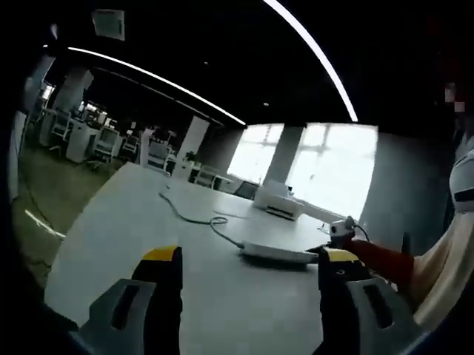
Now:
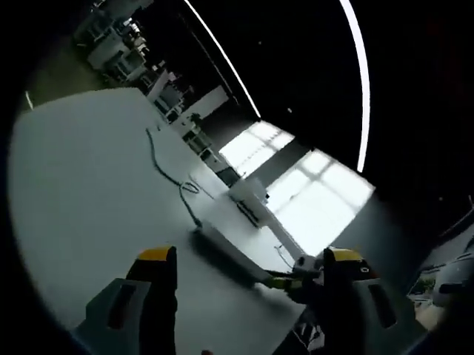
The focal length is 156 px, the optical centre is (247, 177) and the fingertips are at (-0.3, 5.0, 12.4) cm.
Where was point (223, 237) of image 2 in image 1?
[266, 247]
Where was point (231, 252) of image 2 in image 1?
[277, 254]
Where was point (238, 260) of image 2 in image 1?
[286, 257]
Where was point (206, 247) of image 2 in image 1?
[256, 260]
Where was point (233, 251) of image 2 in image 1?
[279, 253]
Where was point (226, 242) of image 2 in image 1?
[270, 249]
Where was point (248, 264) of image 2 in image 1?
[295, 256]
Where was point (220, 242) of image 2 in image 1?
[265, 252]
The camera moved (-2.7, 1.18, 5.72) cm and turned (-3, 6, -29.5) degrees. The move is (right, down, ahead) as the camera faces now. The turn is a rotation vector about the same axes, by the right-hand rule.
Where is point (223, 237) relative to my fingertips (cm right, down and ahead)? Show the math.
Same point in image 1: (266, 247)
Lens distortion: small
Corrected for the turn = (266, 247) rotated by (3, -6, 29.5) degrees = (216, 234)
Disparity in x = 216 - 223 = -7 px, too small to triangulate
Depth ≈ 27.1 cm
Right of the camera ≈ -4.3 cm
Down from the camera ≈ 11.0 cm
From the fingertips = (right, down, depth) - fingertips = (-4.3, 11.0, 27.1) - (-0.3, 5.0, 12.4) = (-4.0, 6.0, 14.7) cm
Between the fingers? no
